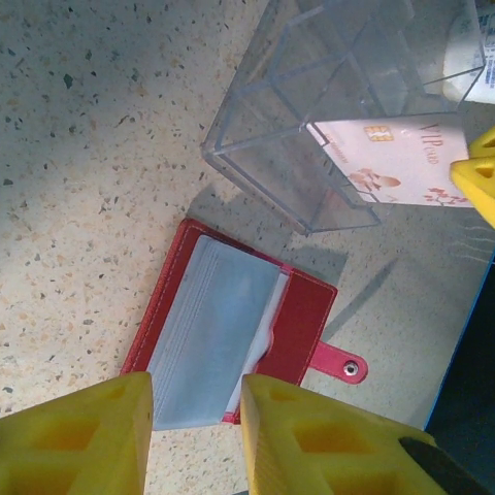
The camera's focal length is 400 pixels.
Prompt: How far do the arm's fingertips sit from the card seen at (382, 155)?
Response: 131 mm

